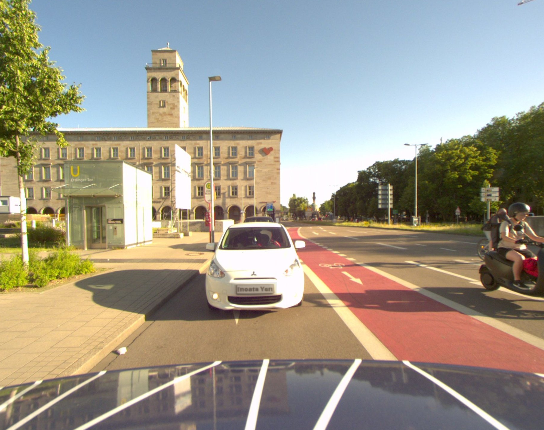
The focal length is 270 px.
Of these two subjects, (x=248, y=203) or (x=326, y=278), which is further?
(x=248, y=203)

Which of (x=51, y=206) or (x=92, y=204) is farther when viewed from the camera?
(x=51, y=206)

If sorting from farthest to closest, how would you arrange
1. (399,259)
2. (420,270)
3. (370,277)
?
(399,259)
(420,270)
(370,277)

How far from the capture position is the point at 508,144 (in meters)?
65.6

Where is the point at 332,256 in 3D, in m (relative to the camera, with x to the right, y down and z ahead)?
(2.45, 1.71, 11.10)

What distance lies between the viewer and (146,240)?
15.4 metres

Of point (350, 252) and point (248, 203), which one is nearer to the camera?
point (350, 252)

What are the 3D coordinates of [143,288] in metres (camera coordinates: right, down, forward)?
(-3.02, 1.72, 6.23)

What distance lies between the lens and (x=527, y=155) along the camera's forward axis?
2146 inches

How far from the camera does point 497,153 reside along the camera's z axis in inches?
2156

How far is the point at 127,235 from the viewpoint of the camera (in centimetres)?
1308

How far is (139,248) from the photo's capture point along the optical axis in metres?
14.1

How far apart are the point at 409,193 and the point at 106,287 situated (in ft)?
199

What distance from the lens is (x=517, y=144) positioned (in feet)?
201

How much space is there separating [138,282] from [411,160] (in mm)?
80190

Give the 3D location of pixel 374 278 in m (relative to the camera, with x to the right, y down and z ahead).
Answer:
(2.64, 1.66, 7.01)

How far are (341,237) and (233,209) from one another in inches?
1686

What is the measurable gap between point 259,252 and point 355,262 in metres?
5.03

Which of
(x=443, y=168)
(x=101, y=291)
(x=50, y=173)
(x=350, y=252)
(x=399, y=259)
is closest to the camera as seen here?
(x=101, y=291)

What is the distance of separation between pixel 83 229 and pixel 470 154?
211 ft

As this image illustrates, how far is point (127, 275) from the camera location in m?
7.73

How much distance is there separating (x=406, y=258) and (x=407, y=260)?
398 millimetres

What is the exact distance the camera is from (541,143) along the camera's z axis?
56.3 meters
